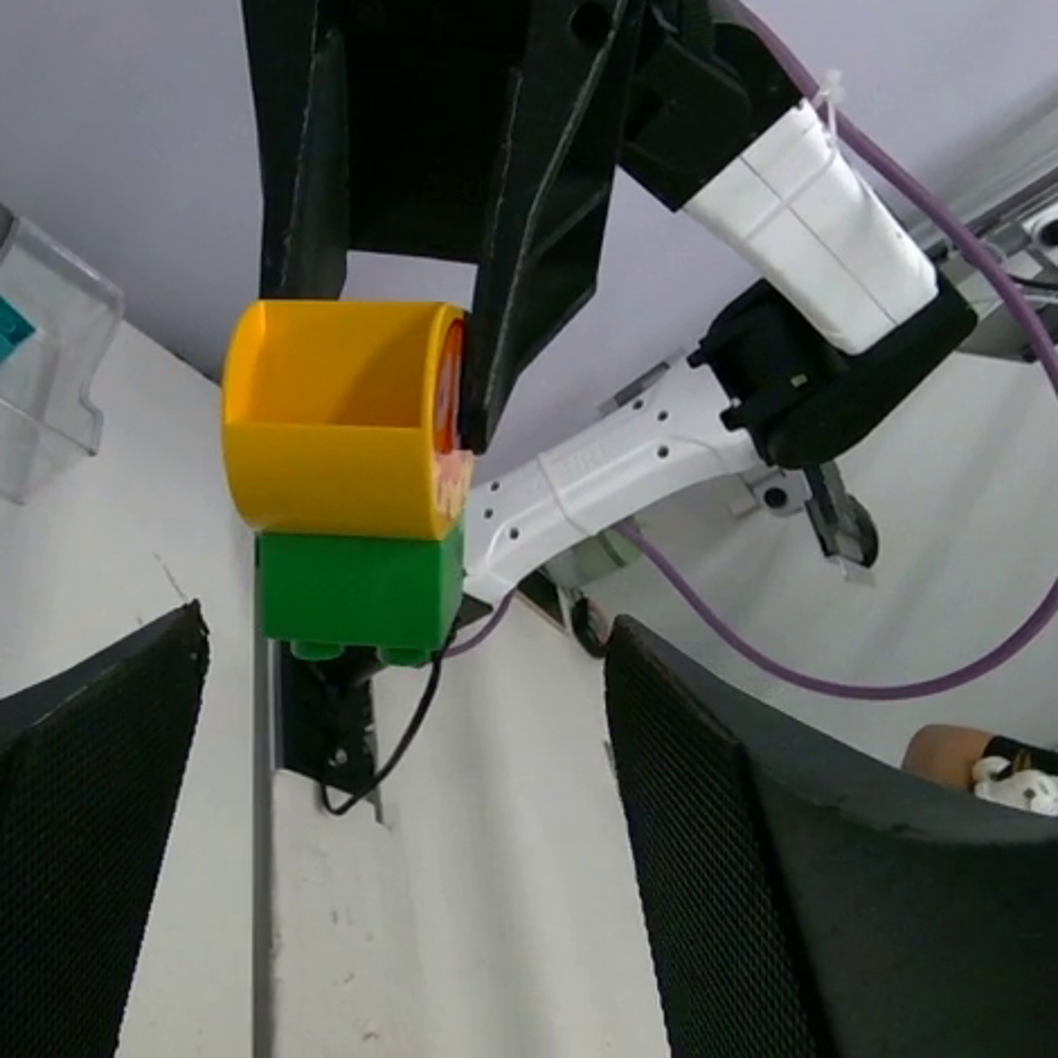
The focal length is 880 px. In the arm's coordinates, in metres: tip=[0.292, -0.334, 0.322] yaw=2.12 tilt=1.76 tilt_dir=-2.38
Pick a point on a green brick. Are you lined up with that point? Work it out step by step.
Green brick: pixel (363, 590)
Where the gripper would land if lowered vertically: (398, 627)
Offset right in the image ≈ -0.010 m
Offset up in the image ≈ 0.000 m
Image right, in the arm's axes = (cos(yaw), sin(yaw)) = (cos(2.12), sin(2.12)) = (-0.522, 0.853)
Image up, in the arm's axes = (-sin(yaw), cos(yaw)) = (-0.853, -0.522)
Move = offset right * image right + offset up * image up = -0.010 * (-0.522, 0.853) + 0.000 * (-0.853, -0.522) = (0.005, -0.009) m
Target = tip + move = (0.292, -0.334) + (0.005, -0.009) = (0.297, -0.343) m
Distance to move = sqrt(0.005^2 + (-0.009)^2) = 0.010 m
Lined up (within 0.02 m)? 0.010 < 0.02, so yes
